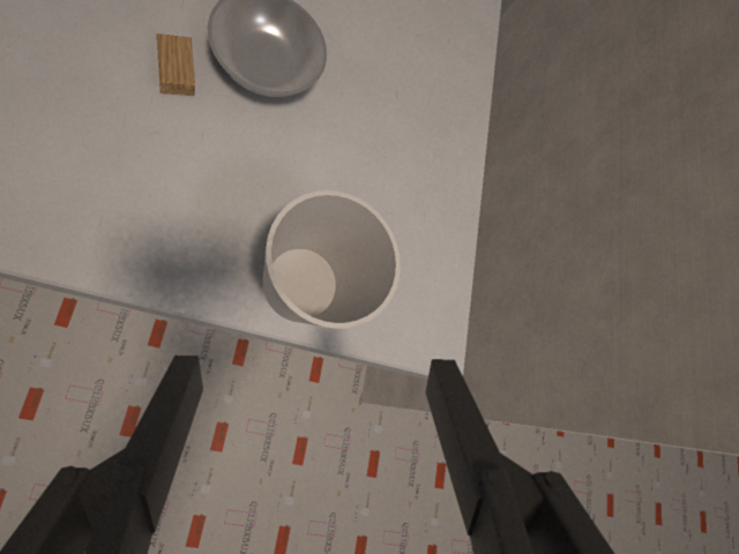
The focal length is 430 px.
I want to know how far the cup seen at (330, 261) is from the camera. Report lengths in cm. Round it.

33 cm.

Depth estimate for the point at (454, 231), please. Report lengths in cm. Round it.

39 cm.

In this picture, how far from the camera is the bowl seen at (267, 45) (cm)? Round it.

35 cm.

dist the cup seen at (330, 261) to the block seen at (176, 65) (cm)? Round it.

18 cm.

The point at (397, 236) or the block seen at (176, 65): which one is nearer the camera?

The block seen at (176, 65).

What's the z-distance of the point at (631, 543) from the camera (cm)? Round it.

135 cm.

